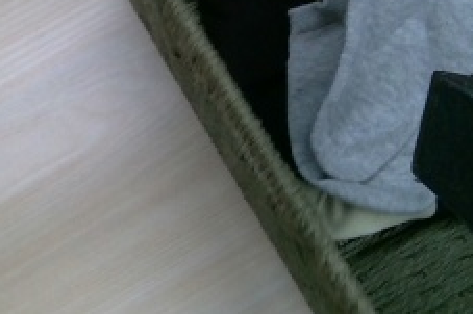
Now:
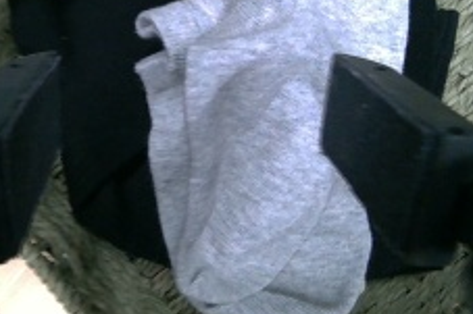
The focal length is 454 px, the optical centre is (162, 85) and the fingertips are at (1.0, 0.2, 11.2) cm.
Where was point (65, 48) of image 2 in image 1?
[231, 0]
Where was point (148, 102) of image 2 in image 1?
[289, 41]
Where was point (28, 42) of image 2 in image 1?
out of view
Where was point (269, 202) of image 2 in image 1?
[381, 105]
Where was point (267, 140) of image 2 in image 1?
[388, 58]
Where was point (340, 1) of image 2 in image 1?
out of view
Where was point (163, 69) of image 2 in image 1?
[313, 11]
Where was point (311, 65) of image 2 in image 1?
[429, 7]
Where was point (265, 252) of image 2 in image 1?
[366, 153]
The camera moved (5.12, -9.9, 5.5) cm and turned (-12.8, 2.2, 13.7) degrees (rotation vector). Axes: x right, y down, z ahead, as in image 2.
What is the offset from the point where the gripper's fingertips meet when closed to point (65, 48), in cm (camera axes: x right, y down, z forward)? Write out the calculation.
In image 1: (231, 0)
Lens distortion: small
Without the rotation = (231, 0) rotated by (12.8, -2.2, -13.7) degrees = (182, -123)
Disparity in y = -123 − 48 = -171 px
Pixels from centre = -123 − 85 = -208 px
Depth = (focal length × move down − pixels from centre × move ahead) / disparity = (454 × (-9.9) − (-208) × 5.5) / (-171) = (-4494.6 − (-1144)) / (-171) = -3350.6 / (-171) = 19.6 cm
Right of the camera = (x − centre x) × depth / focal length = (65 − 162) × 19.6 / 454 = -4.2 cm
Down from the camera = (y − centre y) × depth / focal length = (48 − 85) × 19.6 / 454 = -1.6 cm
From the fingertips = (right, down, depth) − fingertips = (-4.2, -1.6, 19.6) − (1.0, 0.2, 11.2) = (-5.2, -1.8, 8.4) cm
Would closing now pinch that exact spot? no
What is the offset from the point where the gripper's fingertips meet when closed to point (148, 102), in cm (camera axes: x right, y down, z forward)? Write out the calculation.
In image 1: (289, 41)
Lens distortion: small
Without the rotation = (289, 41) rotated by (12.8, -2.2, -13.7) degrees = (250, -92)
Disparity in y = -92 − 102 = -194 px
Pixels from centre = -92 − 85 = -177 px
Depth = (focal length × move down − pixels from centre × move ahead) / disparity = (454 × (-9.9) − (-177) × 5.5) / (-194) = (-4494.6 − (-973.5)) / (-194) = -3521.1 / (-194) = 18.1 cm
Right of the camera = (x − centre x) × depth / focal length = (148 − 162) × 18.1 / 454 = -0.6 cm
Down from the camera = (y − centre y) × depth / focal length = (102 − 85) × 18.1 / 454 = 0.7 cm
From the fingertips = (right, down, depth) − fingertips = (-0.6, 0.7, 18.1) − (1.0, 0.2, 11.2) = (-1.6, 0.5, 6.9) cm
Would closing now pinch that exact spot? no
